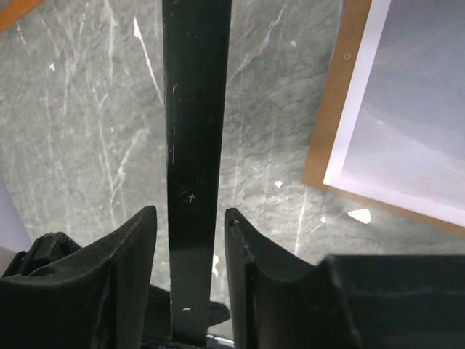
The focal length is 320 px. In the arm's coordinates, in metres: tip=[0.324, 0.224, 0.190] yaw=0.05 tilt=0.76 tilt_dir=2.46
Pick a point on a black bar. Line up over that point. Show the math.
Black bar: pixel (196, 18)
Spot straight below the gripper: (191, 212)
Gap right in the image ~ 0.016 m
Gap up in the image ~ 0.081 m
Image right, in the arm's axes = (cos(yaw), sin(yaw)) = (cos(0.05), sin(0.05)) = (0.999, 0.050)
Image up, in the arm's axes = (-sin(yaw), cos(yaw)) = (-0.050, 0.999)
Move = gap right * image right + gap up * image up = 0.016 * (0.999, 0.050) + 0.081 * (-0.050, 0.999) = (0.012, 0.082) m
New position = tip + move = (0.324, 0.224) + (0.012, 0.082) = (0.336, 0.306) m
Length of the move = sqrt(0.012**2 + 0.082**2) = 0.083 m
Lined up to begin with (within 0.02 m)? 0.083 >= 0.02, so no
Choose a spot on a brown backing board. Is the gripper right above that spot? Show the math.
Brown backing board: pixel (320, 142)
Spot straight below the gripper: (191, 212)
Gap right in the image ~ 0.011 m
Gap up in the image ~ -0.008 m (measured parallel to the ground, though from here the point appears above the landing spot)
Image right, in the arm's axes = (cos(yaw), sin(yaw)) = (cos(0.05), sin(0.05)) = (0.999, 0.050)
Image up, in the arm's axes = (-sin(yaw), cos(yaw)) = (-0.050, 0.999)
Move = gap right * image right + gap up * image up = 0.011 * (0.999, 0.050) + (-0.008) * (-0.050, 0.999) = (0.011, -0.007) m
New position = tip + move = (0.324, 0.224) + (0.011, -0.007) = (0.335, 0.217) m
Length of the move = sqrt(0.011**2 + (-0.007)**2) = 0.013 m
Lined up (within 0.02 m)? 0.013 < 0.02, so yes
